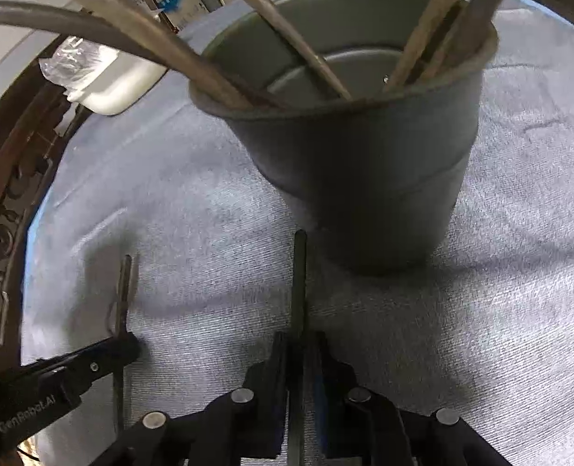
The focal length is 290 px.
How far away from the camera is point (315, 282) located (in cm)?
13.2

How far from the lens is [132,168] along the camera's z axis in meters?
0.247

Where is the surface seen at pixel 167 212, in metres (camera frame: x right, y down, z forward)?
(-0.086, -0.016, 0.194)

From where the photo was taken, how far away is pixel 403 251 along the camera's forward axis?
99 mm

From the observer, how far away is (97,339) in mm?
172

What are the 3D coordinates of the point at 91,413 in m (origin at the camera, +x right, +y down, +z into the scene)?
(-0.152, 0.131, 0.147)

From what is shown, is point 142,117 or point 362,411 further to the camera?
point 142,117

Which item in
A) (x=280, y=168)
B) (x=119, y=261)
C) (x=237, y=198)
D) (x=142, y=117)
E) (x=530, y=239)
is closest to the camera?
(x=280, y=168)

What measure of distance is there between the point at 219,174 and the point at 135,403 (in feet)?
0.532

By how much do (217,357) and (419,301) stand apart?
0.102 metres

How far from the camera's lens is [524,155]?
0.387 feet

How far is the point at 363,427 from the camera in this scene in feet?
0.207

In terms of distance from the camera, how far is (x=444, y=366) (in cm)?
9.5

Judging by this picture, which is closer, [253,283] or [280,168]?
[280,168]

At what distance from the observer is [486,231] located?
0.369ft

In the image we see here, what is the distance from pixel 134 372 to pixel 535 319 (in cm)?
22.3

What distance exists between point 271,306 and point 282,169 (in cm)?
8.7

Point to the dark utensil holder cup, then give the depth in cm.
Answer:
(366, 179), 5.9 cm
